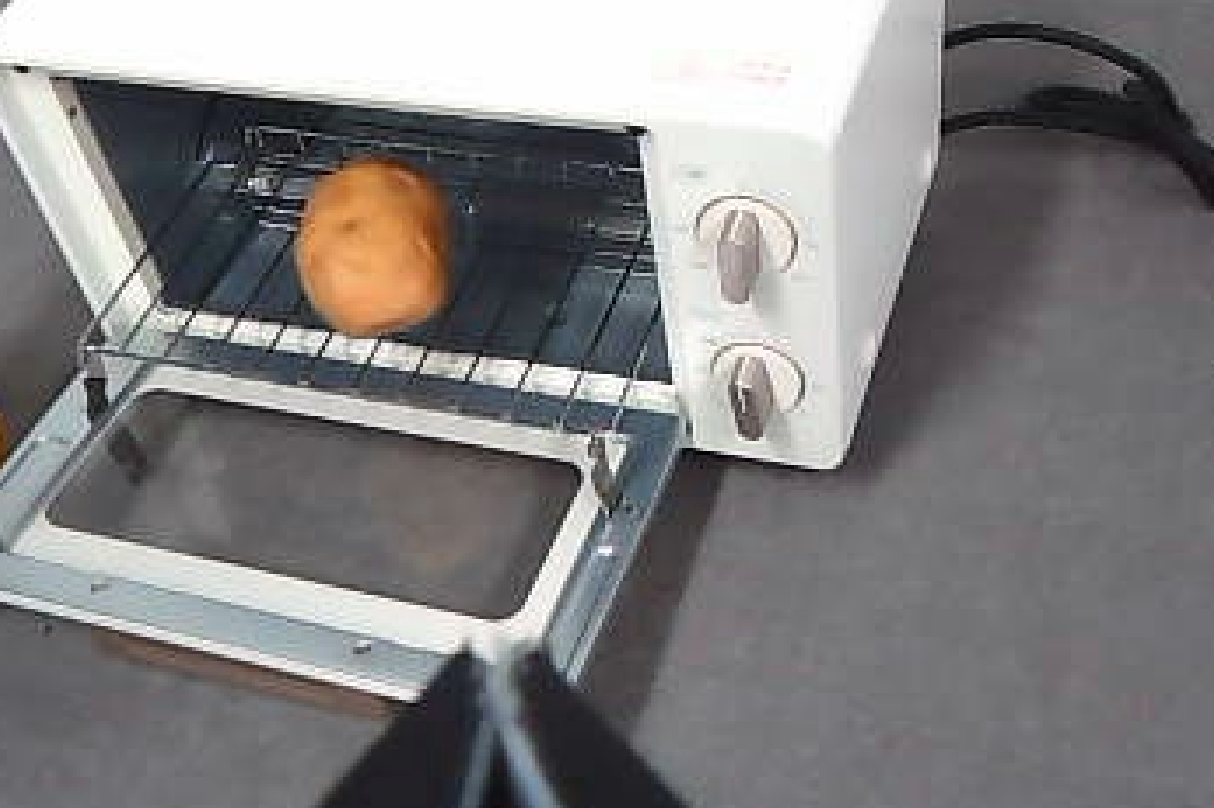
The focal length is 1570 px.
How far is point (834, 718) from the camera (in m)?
0.605
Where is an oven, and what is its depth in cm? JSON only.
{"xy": [666, 120], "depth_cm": 54.3}
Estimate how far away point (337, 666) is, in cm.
60.1
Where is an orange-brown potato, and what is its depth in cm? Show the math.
Location: (379, 218)
Opposite edges: (372, 159), (372, 334)
Apparent size = 334 - 159 = 175 px
Physical size ≈ 7.2 cm
Depth = focal length × physical size / apparent size = 1570 × 7.2 / 175 = 64.6 cm
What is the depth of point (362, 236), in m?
0.631
